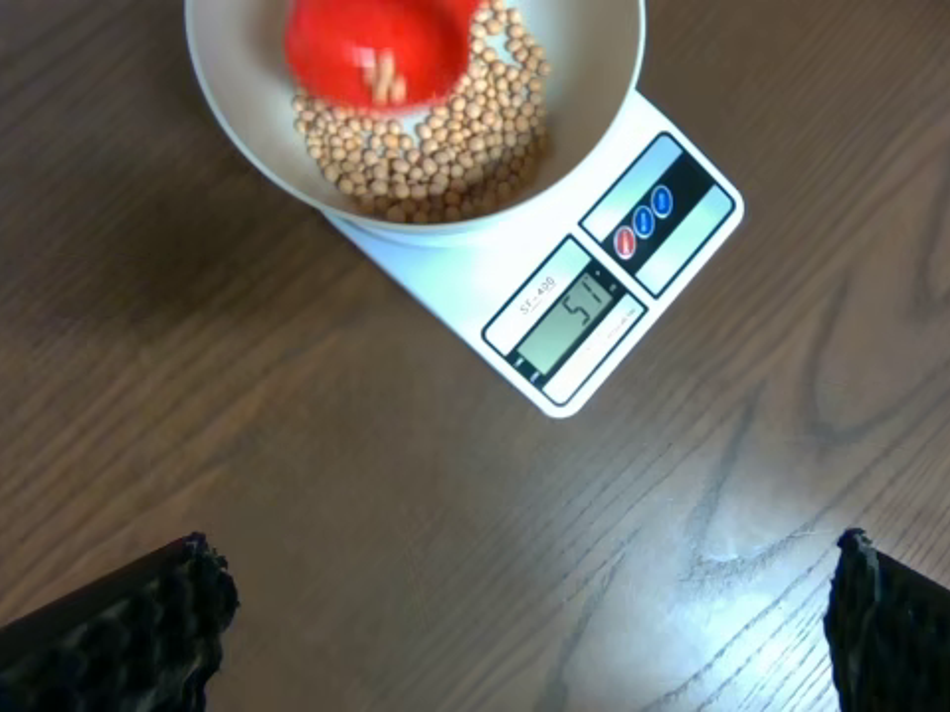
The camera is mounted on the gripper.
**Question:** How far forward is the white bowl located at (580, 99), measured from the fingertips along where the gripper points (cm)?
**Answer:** ~22.6 cm.

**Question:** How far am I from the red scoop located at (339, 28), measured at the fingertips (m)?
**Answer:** ~0.201 m.

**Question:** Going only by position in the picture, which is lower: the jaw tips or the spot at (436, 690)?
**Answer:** The spot at (436, 690).

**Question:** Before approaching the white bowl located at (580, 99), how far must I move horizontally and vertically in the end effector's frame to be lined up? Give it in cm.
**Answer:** Right: 2.0 cm / up: 5.0 cm.

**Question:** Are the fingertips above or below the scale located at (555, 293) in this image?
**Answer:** Below.

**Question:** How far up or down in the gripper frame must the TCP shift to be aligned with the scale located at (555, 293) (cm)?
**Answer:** Down: 3.8 cm.

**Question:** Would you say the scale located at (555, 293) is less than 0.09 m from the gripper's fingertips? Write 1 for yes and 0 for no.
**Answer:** 0

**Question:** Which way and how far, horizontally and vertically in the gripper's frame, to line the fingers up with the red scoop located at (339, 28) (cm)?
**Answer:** Left: 6.6 cm / up: 7.7 cm.

